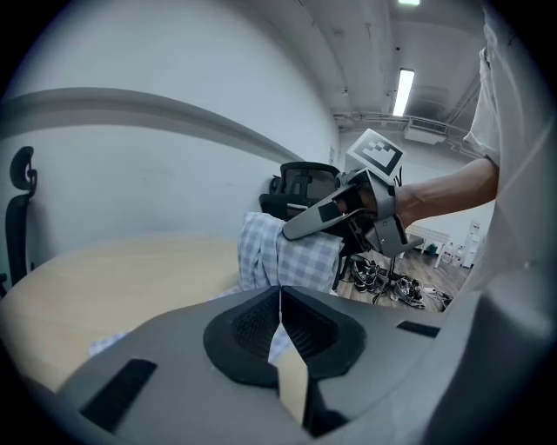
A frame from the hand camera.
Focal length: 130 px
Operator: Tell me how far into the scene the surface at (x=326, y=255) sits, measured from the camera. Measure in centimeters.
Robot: 14.9 centimeters
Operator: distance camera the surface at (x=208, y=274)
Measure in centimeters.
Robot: 30.9 centimeters
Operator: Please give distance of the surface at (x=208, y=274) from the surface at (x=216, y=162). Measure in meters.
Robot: 0.968 meters
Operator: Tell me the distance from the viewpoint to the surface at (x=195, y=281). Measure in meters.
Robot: 0.272 meters
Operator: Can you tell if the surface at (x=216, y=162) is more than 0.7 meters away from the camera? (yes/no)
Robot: yes
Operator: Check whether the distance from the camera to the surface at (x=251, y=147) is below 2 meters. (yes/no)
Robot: yes
